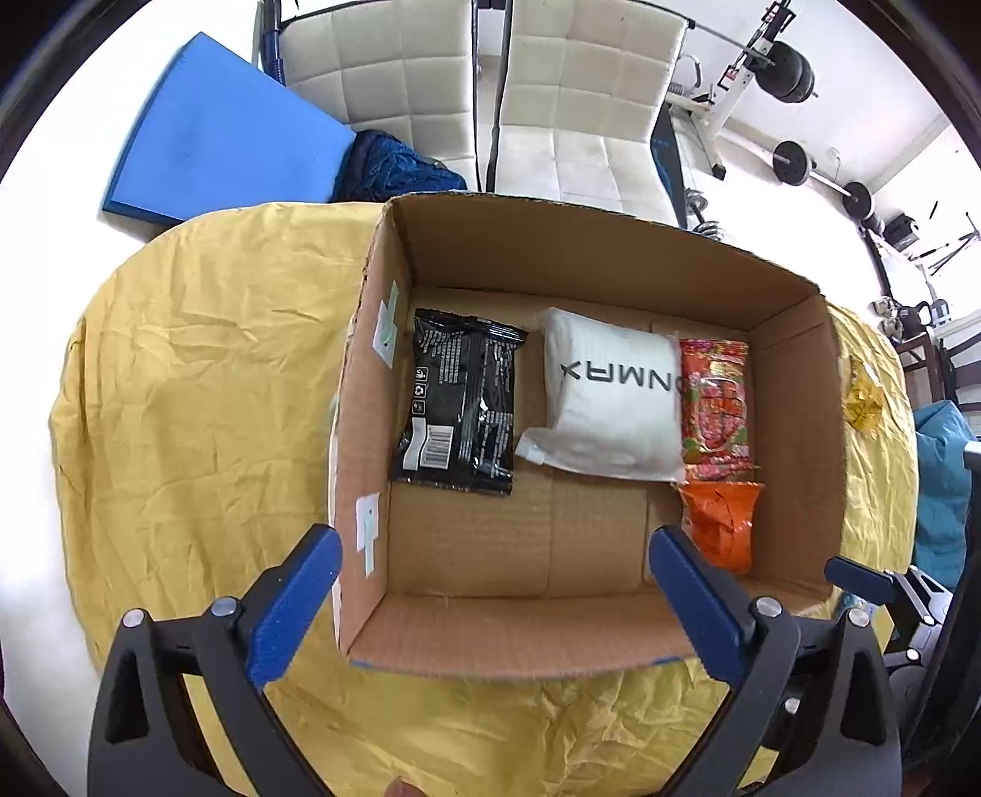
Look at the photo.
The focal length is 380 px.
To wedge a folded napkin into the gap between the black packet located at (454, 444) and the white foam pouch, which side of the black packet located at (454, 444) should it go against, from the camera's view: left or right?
right
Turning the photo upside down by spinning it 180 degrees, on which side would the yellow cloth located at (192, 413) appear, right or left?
right
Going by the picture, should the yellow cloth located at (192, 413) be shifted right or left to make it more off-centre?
left
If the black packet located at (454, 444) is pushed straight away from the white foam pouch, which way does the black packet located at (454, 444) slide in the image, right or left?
left
